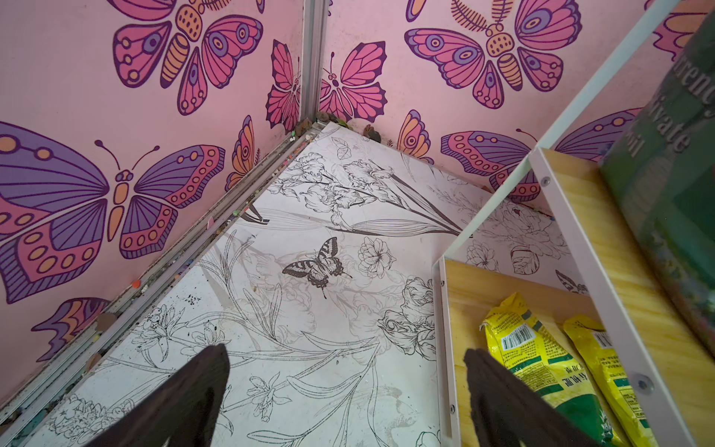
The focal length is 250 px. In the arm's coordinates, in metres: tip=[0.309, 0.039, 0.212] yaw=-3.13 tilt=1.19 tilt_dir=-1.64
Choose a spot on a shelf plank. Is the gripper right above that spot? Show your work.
Shelf plank: at (589, 196)
Spot straight below the gripper: (308, 416)
Error right in the image ≈ 0.175 m
Error up in the image ≈ 0.102 m
Image right, in the arm's axes = (cos(yaw), sin(yaw)) = (cos(-3.13), sin(-3.13)) = (-1.000, -0.012)
Image up, in the arm's axes = (-sin(yaw), cos(yaw)) = (0.012, -1.000)
Move = error right · image right + error up · image up = 0.175 · (-1.000, -0.012) + 0.102 · (0.012, -1.000) = (-0.174, -0.104) m
New position = tip + move = (0.309, 0.039) + (-0.174, -0.104) = (0.135, -0.065) m
Distance to move = √((-0.174)² + (-0.104)²) = 0.203 m
Lined up (within 0.02 m)? 0.203 ≥ 0.02, so no
